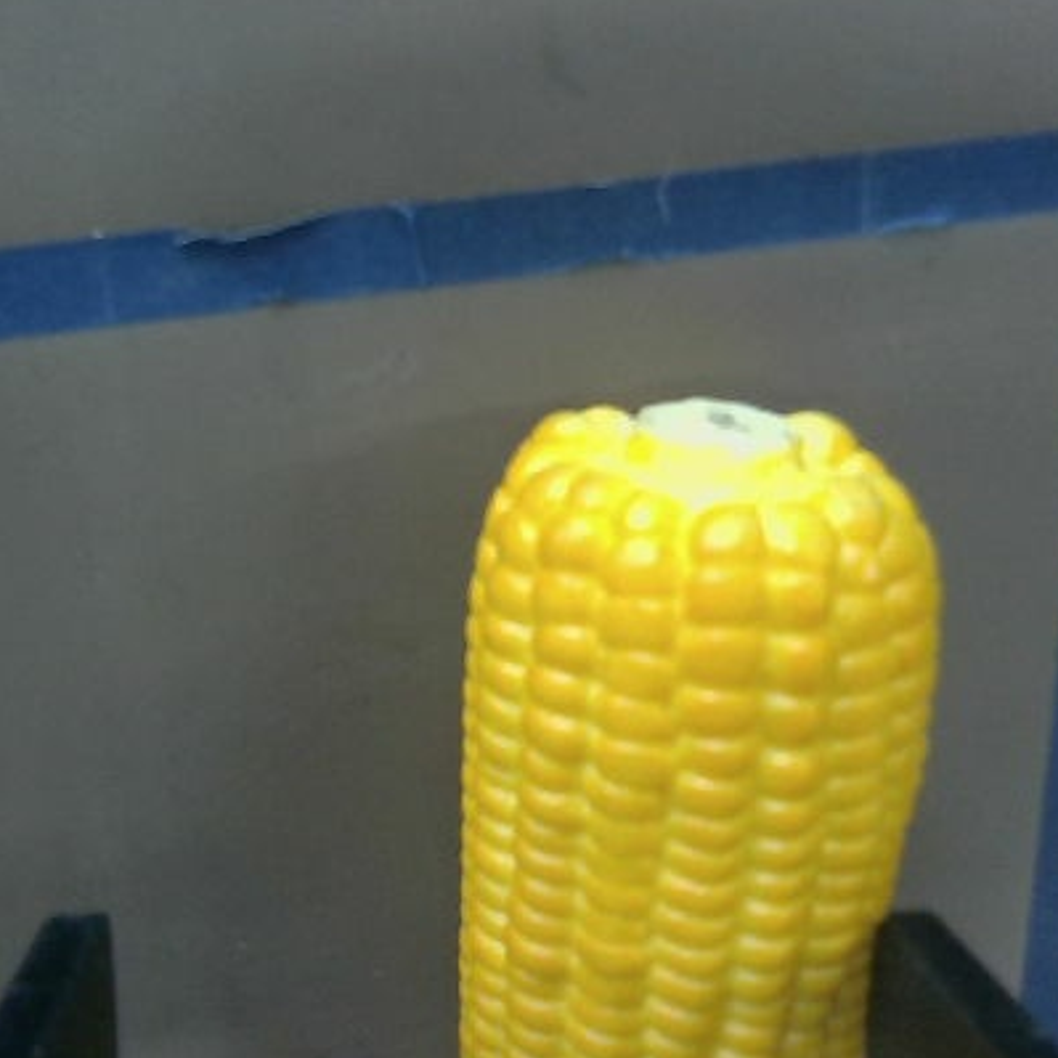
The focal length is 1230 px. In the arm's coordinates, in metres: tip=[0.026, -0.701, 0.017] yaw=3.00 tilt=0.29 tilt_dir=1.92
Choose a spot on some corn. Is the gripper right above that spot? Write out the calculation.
Corn: pixel (706, 587)
Going straight down, the gripper lands at: (475, 937)
Gap right in the image ≈ 0.017 m
Gap up in the image ≈ 0.060 m
Image right, in the arm's axes = (cos(yaw), sin(yaw)) = (cos(3.00), sin(3.00)) = (-0.990, 0.141)
Image up, in the arm's axes = (-sin(yaw), cos(yaw)) = (-0.141, -0.990)
Move = gap right × image right + gap up × image up = 0.017 × (-0.990, 0.141) + 0.060 × (-0.141, -0.990) = (-0.025, -0.057) m
New position = tip + move = (0.026, -0.701) + (-0.025, -0.057) = (0.001, -0.758) m
Length of the move = √((-0.025)² + (-0.057)²) = 0.062 m
Lined up (within 0.02 m)? 0.062 ≥ 0.02, so no
